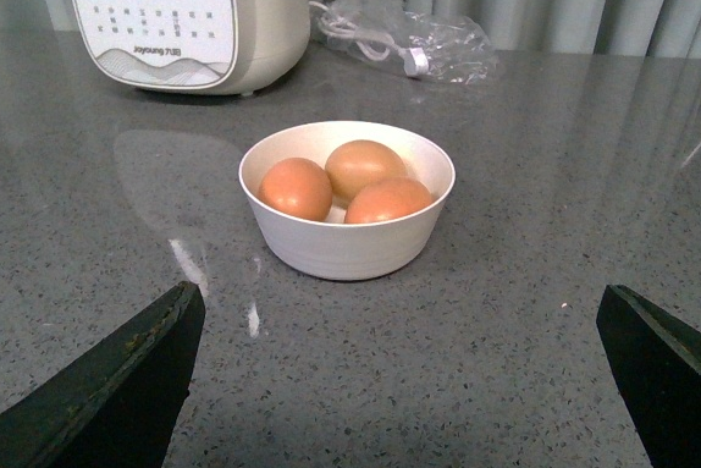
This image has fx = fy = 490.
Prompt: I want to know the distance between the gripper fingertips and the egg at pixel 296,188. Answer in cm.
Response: 17.0

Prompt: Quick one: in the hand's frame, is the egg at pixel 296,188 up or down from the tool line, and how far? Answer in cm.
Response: down 6.3

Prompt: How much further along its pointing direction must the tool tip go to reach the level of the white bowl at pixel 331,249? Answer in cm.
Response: 11.2

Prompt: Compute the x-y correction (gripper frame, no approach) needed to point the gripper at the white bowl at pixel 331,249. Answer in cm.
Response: left 1.9 and down 7.3

